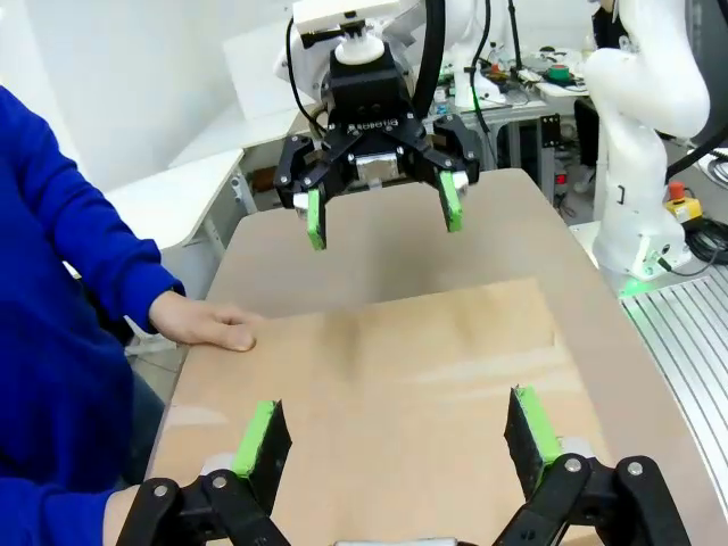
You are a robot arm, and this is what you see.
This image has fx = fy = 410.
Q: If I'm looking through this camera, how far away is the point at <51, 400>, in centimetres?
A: 34.3 cm
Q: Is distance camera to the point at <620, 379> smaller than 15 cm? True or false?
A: False
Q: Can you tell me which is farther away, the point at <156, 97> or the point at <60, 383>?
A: The point at <156, 97>
